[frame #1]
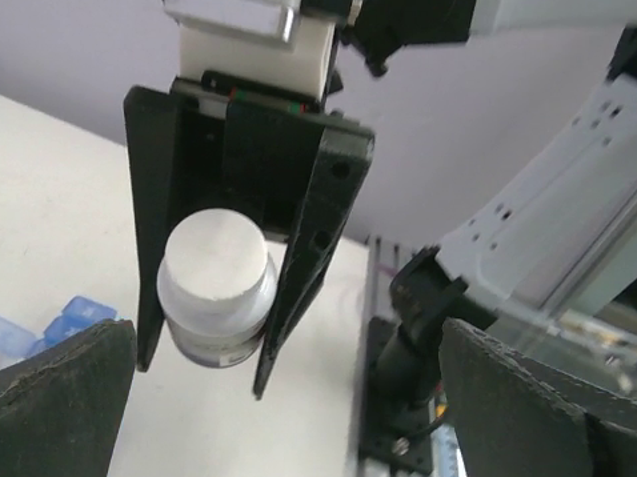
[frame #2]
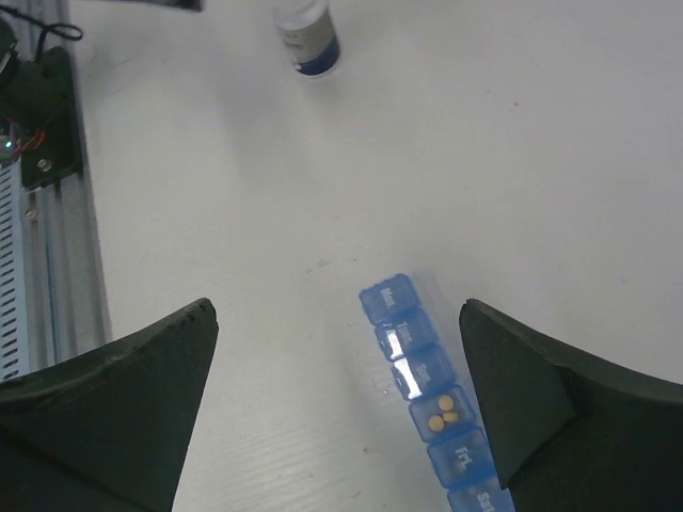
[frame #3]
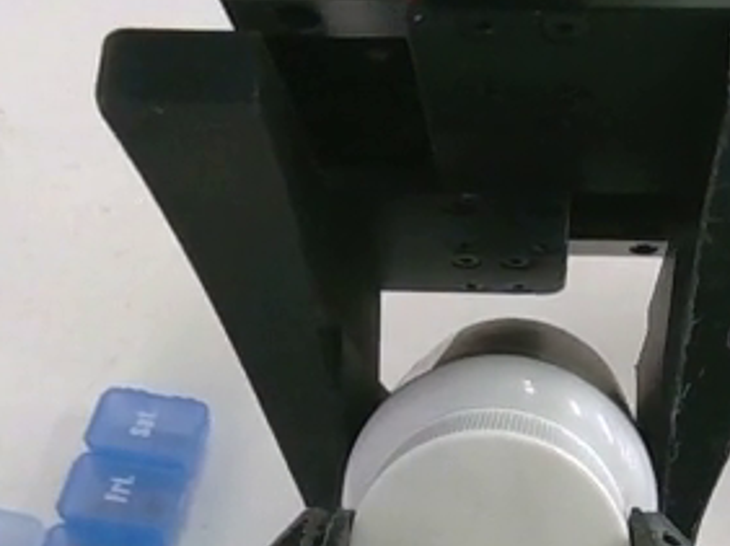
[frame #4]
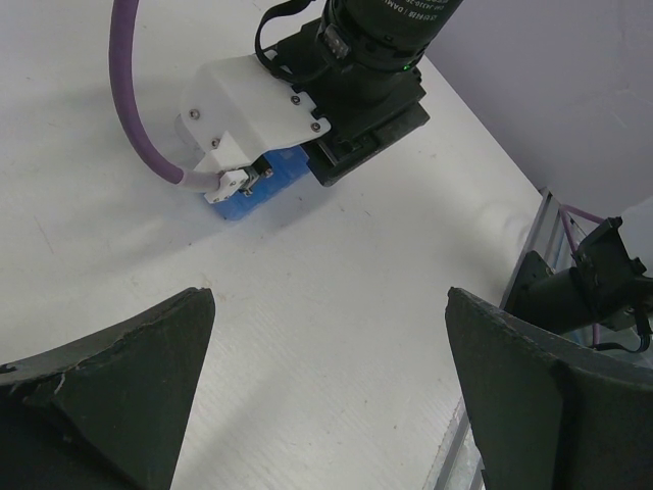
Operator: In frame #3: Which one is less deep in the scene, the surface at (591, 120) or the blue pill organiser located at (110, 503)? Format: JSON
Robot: {"answer": "surface at (591, 120)"}
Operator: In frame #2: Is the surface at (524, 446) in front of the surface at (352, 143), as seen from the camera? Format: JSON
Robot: {"answer": true}
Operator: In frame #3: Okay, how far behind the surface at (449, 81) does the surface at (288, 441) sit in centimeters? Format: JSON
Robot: {"answer_cm": 3.7}
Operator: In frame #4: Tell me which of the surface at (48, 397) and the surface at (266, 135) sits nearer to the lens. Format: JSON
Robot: {"answer": "surface at (48, 397)"}
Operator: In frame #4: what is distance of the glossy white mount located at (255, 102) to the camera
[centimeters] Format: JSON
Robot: {"answer_cm": 21.3}
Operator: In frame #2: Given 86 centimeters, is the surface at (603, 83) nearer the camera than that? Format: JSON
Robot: {"answer": true}
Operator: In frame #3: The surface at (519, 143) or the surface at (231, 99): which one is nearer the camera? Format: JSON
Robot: {"answer": "surface at (231, 99)"}
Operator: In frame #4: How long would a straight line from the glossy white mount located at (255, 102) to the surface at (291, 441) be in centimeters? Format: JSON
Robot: {"answer_cm": 19.4}
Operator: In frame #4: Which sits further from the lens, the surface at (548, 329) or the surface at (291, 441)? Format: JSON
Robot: {"answer": "surface at (548, 329)"}
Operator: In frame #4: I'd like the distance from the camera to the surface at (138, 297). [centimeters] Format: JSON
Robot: {"answer_cm": 22.4}
